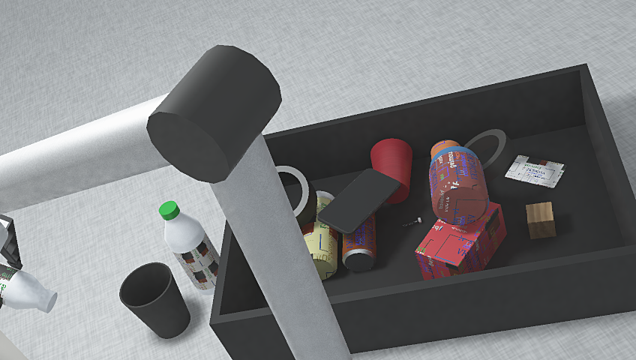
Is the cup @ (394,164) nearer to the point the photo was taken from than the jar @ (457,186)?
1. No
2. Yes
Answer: 1. No
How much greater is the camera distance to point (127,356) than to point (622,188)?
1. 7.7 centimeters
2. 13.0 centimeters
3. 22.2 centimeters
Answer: 3. 22.2 centimeters
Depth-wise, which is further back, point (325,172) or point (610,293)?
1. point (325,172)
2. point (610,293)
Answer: 1. point (325,172)
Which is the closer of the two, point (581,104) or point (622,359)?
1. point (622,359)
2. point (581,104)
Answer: 1. point (622,359)
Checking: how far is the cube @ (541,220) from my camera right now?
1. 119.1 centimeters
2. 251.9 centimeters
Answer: 1. 119.1 centimeters
